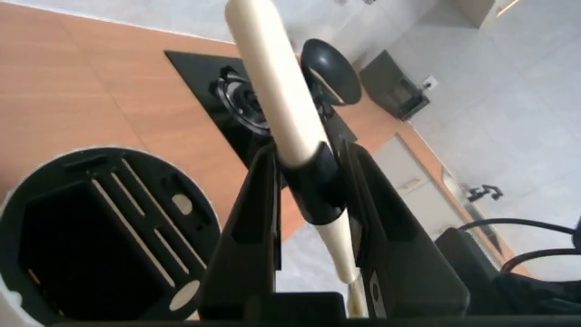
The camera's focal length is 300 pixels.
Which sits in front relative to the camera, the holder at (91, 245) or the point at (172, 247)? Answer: The holder at (91, 245).
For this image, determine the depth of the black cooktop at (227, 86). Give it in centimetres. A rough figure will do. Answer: 71 centimetres.
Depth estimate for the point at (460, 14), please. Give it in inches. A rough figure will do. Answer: 67 inches.
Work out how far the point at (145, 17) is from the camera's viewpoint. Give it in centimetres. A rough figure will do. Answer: 65 centimetres.
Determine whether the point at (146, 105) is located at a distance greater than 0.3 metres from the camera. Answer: Yep.
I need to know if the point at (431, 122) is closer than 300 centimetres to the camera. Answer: Yep.
